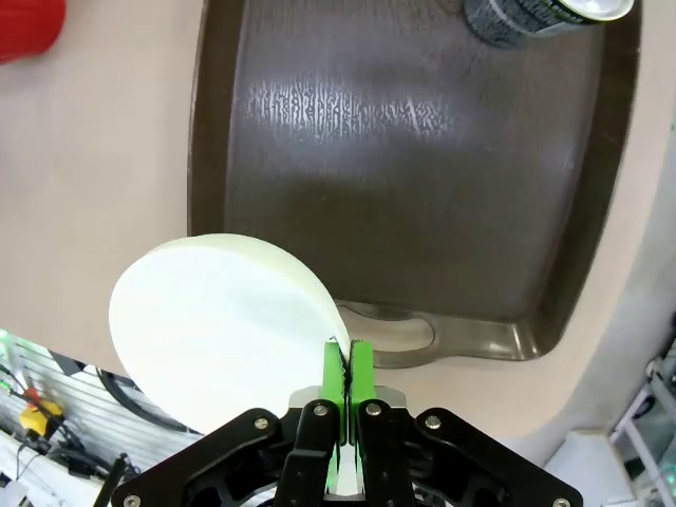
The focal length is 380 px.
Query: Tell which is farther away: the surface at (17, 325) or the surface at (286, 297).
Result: surface at (17, 325)
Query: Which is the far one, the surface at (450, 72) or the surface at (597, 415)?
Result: surface at (597, 415)
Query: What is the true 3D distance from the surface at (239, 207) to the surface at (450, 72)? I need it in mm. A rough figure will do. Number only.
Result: 173
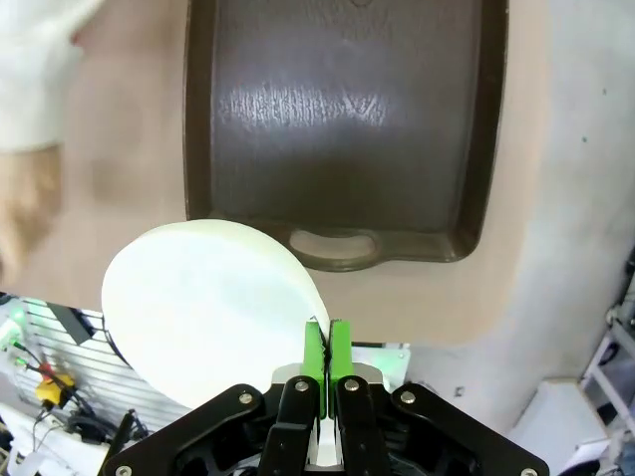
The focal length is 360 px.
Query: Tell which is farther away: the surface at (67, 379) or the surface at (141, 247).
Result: surface at (67, 379)
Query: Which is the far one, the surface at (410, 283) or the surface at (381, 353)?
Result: surface at (381, 353)
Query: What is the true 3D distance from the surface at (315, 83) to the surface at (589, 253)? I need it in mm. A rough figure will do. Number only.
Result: 1598
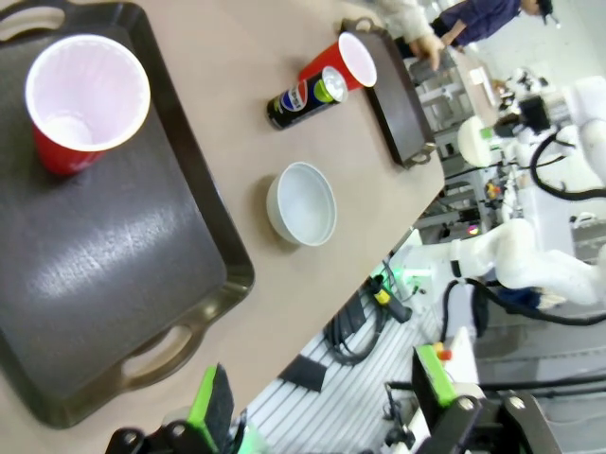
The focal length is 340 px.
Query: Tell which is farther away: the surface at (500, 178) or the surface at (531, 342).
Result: surface at (531, 342)
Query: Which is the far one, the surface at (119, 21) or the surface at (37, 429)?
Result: surface at (119, 21)
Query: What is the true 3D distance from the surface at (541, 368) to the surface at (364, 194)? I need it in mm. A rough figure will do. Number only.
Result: 3045
